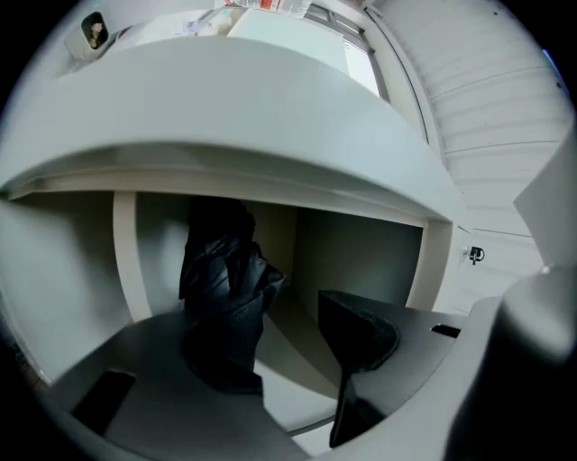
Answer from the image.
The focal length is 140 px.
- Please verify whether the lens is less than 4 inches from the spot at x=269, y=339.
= No
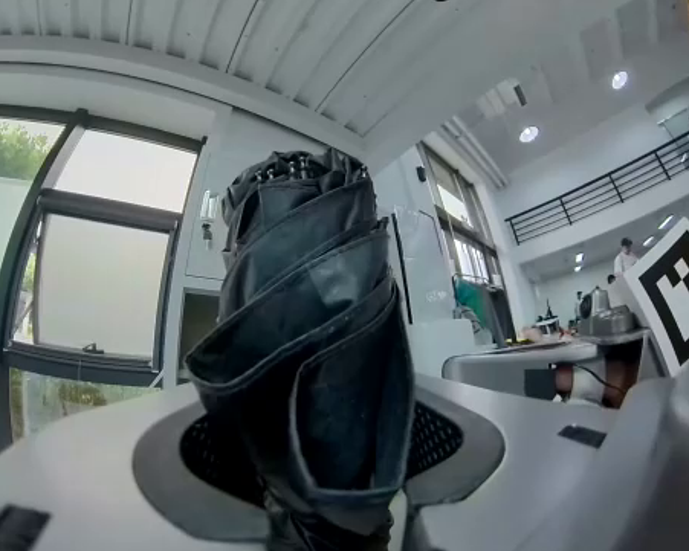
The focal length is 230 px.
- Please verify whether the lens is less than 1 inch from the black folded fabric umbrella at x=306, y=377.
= No
